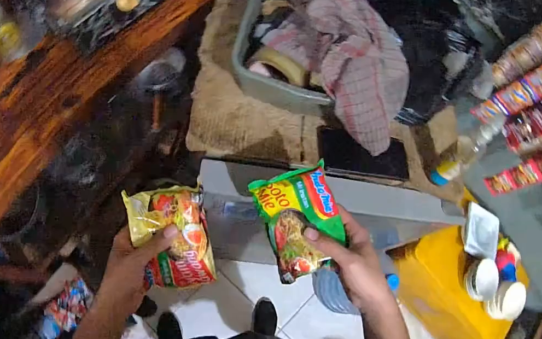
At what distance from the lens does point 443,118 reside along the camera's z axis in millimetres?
641

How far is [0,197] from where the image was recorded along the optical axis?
0.54 metres

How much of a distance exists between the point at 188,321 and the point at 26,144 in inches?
40.70

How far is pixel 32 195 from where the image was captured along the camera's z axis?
2.789 feet

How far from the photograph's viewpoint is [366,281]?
0.37 metres

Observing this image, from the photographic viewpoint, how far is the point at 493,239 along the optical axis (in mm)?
1211

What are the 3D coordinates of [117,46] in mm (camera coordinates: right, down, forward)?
(-346, -296, 691)

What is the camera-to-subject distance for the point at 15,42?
64.7 cm

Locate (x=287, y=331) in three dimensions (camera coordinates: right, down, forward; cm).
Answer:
(9.4, 72.8, 140.5)

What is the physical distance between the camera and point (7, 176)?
559 mm

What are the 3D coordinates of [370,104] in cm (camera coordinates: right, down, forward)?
(14.6, -9.4, 46.8)

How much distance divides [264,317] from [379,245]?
60.8 centimetres

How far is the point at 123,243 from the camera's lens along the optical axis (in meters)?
0.37

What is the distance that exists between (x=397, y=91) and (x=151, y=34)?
578 mm

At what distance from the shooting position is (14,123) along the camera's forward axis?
1.958 feet

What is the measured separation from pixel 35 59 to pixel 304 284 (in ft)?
4.54
